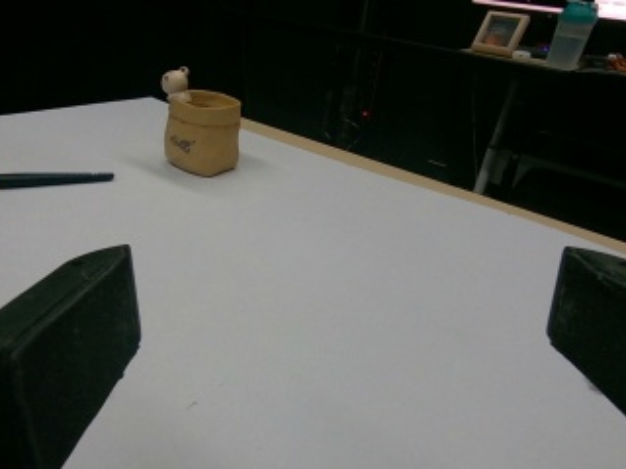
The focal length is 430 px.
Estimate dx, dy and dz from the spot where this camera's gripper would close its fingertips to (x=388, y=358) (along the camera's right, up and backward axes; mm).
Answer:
(39, -69, -148)

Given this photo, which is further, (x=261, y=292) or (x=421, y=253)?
(x=421, y=253)

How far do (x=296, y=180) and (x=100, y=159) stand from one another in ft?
0.724

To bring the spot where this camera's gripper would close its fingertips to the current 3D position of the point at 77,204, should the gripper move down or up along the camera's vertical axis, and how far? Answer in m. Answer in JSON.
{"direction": "up", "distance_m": 0.034}

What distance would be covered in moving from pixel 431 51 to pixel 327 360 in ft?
3.473

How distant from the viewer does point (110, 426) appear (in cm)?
19.9

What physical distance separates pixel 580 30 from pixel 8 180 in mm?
1196

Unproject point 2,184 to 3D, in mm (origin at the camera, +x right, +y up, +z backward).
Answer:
(-284, 46, -382)

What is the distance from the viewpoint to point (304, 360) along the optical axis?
9.87 inches

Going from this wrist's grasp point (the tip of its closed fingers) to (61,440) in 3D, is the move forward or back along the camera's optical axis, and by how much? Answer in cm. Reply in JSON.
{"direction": "back", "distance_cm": 5.1}

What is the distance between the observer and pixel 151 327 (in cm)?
25.8

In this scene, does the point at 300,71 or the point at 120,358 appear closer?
the point at 120,358

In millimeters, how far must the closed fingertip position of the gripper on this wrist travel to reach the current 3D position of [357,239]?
274

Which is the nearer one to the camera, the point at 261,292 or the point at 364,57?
the point at 261,292

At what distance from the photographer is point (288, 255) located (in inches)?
13.70

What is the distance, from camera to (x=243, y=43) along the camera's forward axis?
6.307ft

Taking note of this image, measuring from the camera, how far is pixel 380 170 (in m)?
0.584

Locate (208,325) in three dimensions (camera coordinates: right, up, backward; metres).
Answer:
(-0.066, -0.057, -0.266)

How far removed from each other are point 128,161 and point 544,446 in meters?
0.457

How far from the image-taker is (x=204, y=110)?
0.425 m

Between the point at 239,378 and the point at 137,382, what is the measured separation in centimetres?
5.3

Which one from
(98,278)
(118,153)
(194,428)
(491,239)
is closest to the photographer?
(98,278)

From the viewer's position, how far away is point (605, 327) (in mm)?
80

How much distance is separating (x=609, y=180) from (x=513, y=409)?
1.536 metres

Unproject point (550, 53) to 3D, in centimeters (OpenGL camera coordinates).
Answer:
(59.3, 45.2, -106.3)

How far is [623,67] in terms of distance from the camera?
3.703 feet

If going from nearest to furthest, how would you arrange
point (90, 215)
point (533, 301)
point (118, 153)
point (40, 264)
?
1. point (40, 264)
2. point (533, 301)
3. point (90, 215)
4. point (118, 153)
